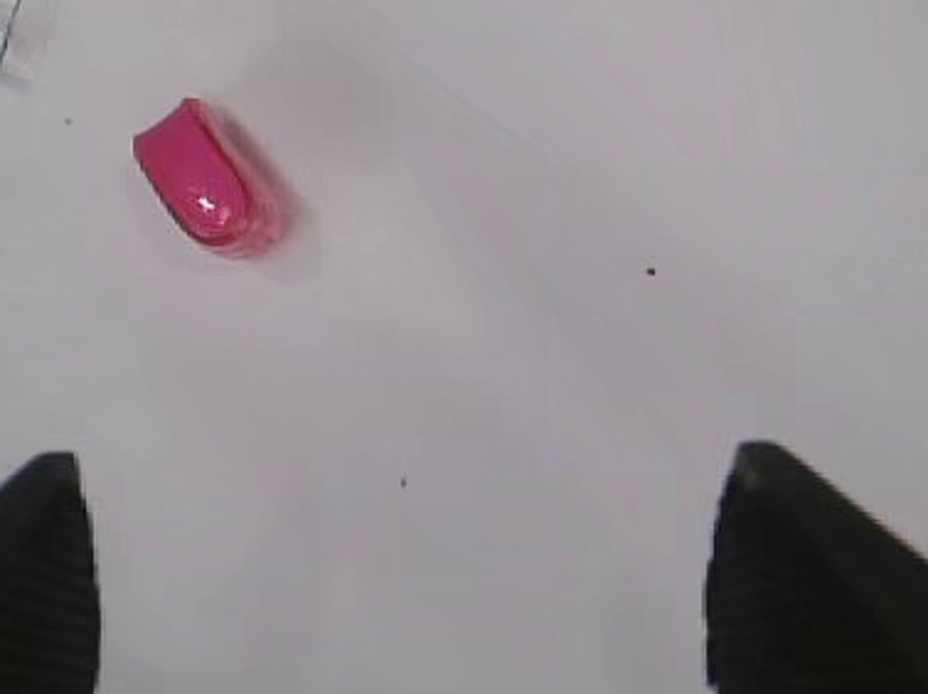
approach-axis distance from the fingertips to the pink sharpener located at (208,175) (cm):
15.4
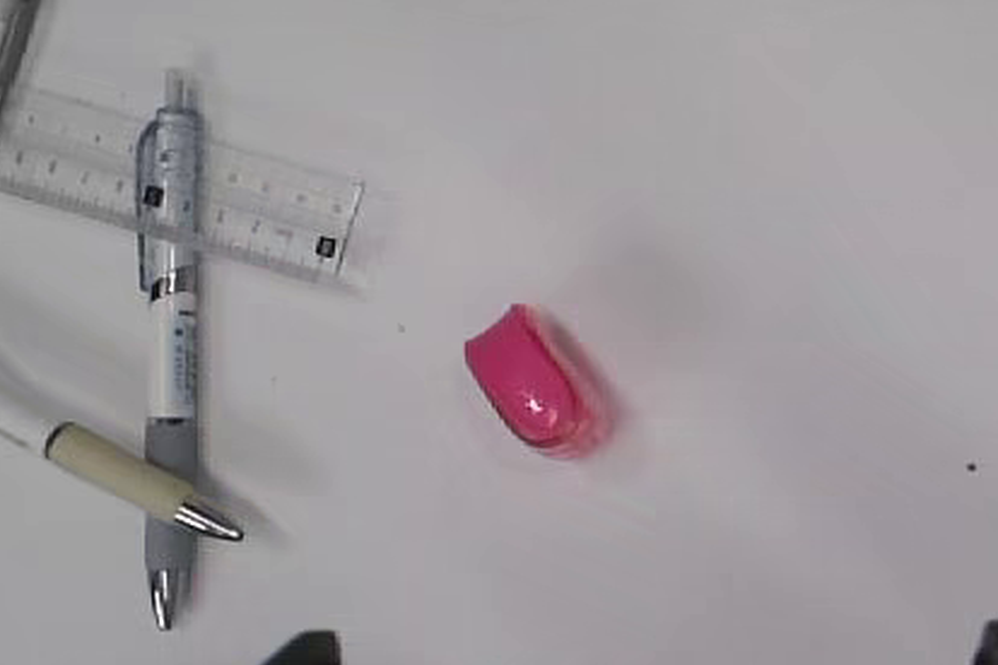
approach-axis distance from the fingertips to the pink sharpener located at (529,367) (cm):
15.7
